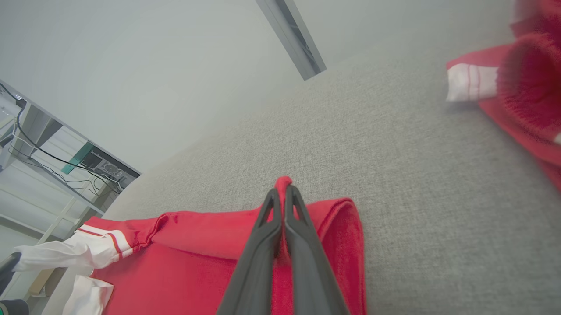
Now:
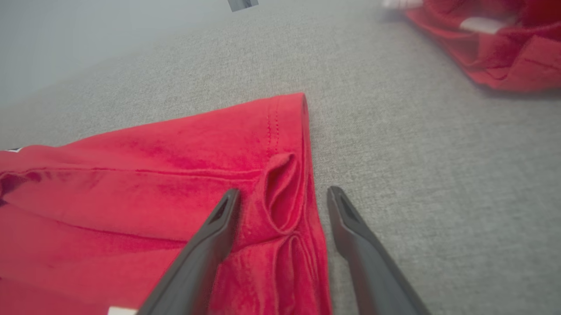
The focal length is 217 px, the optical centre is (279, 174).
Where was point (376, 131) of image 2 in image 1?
[443, 284]
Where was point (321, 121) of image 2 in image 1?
[379, 256]
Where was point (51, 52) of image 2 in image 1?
[166, 126]
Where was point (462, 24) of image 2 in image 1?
[556, 139]
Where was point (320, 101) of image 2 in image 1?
[378, 228]
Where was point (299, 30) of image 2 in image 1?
[356, 125]
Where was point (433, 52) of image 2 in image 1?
[520, 164]
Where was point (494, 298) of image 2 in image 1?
out of view
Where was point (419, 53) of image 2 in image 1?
[500, 165]
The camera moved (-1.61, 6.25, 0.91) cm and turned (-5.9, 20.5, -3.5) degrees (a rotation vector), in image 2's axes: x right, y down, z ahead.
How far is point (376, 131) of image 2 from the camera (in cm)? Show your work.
In image 1: (443, 284)
Lens distortion: too large to triangulate
Depth by eye ≈ 10.7 cm
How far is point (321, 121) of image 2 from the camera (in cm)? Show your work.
In image 1: (379, 256)
Lens distortion: small
With the camera's turn undone = (379, 256) rotated by (5.9, -20.5, 3.5) degrees = (290, 228)
Parallax in y = 228 - 121 = 107 px
Pixels from centre = 228 - 174 = 54 px
Depth = (focal length * move down - pixels from centre * move ahead) / parallax = (217 * 6.25 - 54 * 0.91) / 107 = (1356.25 - 49.14) / 107 = 1307.11 / 107 = 12.2 cm
